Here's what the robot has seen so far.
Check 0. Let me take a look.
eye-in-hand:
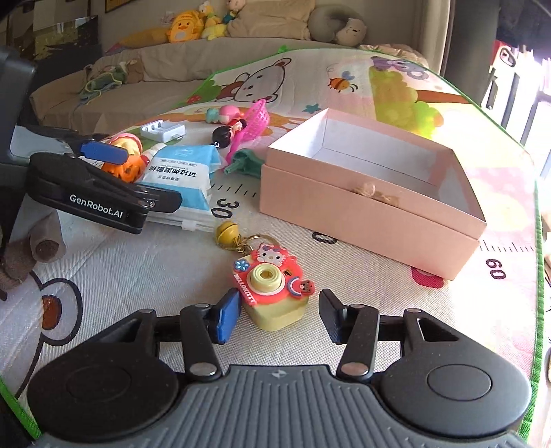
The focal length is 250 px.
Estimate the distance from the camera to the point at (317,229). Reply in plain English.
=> Roughly 0.230 metres from the viewpoint.
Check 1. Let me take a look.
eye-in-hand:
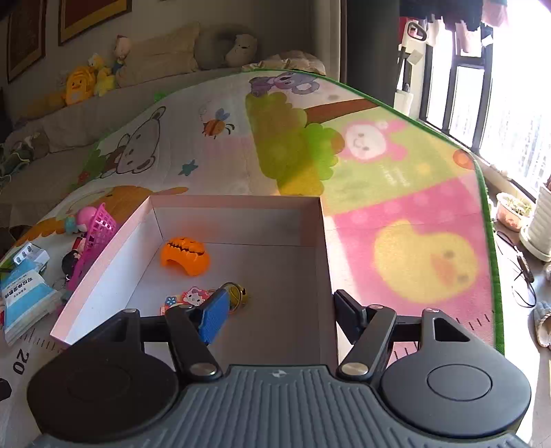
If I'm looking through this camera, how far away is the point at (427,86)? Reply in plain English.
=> It's 2.627 metres away.
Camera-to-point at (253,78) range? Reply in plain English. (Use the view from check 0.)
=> The point at (253,78) sits about 0.728 metres away.
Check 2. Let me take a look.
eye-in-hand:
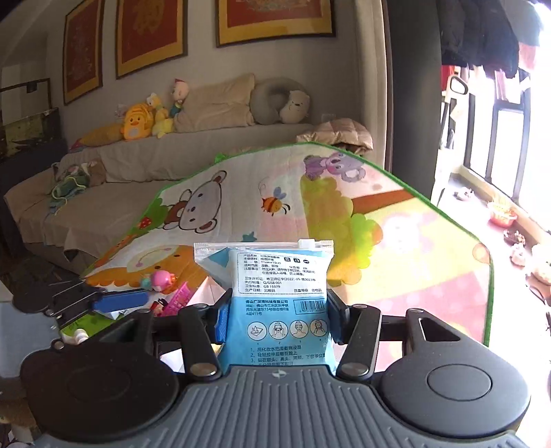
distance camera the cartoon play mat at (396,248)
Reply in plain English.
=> 0.432 metres.
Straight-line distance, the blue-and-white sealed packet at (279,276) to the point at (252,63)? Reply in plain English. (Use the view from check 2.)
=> Looks like 1.477 metres.
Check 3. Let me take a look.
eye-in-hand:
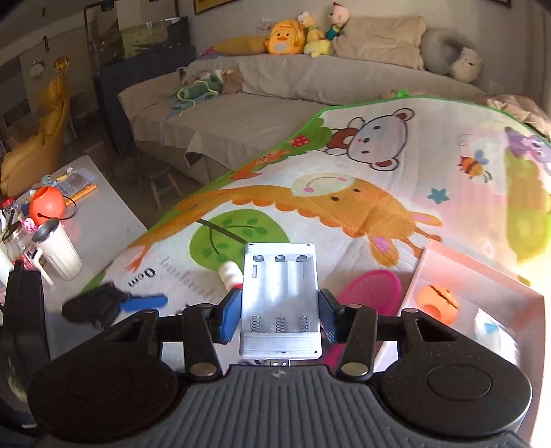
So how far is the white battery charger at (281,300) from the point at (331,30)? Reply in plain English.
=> It's about 1.511 metres.
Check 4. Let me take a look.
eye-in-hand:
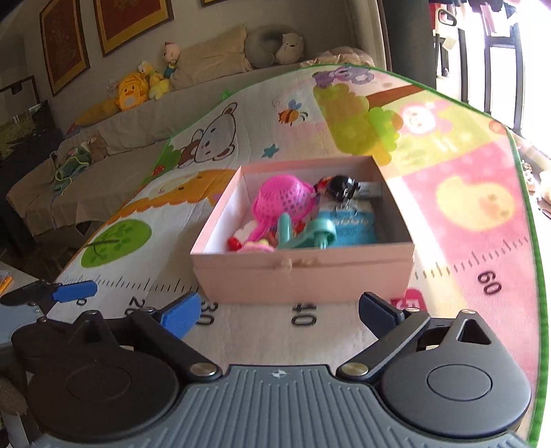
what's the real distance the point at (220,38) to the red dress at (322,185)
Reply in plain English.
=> Just about 1.354 metres.
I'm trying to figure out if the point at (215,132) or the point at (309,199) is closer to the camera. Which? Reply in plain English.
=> Pretty sure it's the point at (309,199).
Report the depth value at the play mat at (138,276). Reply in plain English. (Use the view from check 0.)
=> 0.178 metres or so.
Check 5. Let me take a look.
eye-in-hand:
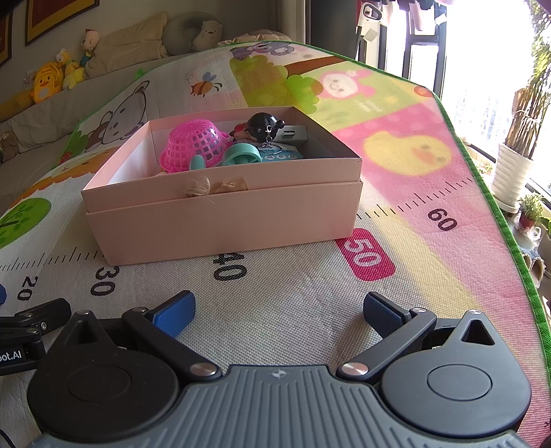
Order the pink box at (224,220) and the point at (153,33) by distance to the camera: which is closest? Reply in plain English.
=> The pink box at (224,220), by the look of it.
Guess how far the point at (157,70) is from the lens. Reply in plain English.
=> 0.576 metres from the camera.
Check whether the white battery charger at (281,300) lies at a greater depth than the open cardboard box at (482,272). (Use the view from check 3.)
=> no
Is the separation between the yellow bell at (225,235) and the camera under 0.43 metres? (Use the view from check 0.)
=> yes
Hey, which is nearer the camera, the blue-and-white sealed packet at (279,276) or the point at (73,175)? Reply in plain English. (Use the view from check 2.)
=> Pretty sure it's the blue-and-white sealed packet at (279,276).
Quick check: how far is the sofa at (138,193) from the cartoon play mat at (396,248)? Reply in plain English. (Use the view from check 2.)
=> Close to 1.297 metres.
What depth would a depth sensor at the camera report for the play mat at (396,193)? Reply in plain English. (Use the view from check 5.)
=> It's about 0.254 metres away.
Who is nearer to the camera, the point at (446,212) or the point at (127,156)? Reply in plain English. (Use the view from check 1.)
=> It looks like the point at (446,212) is nearer.
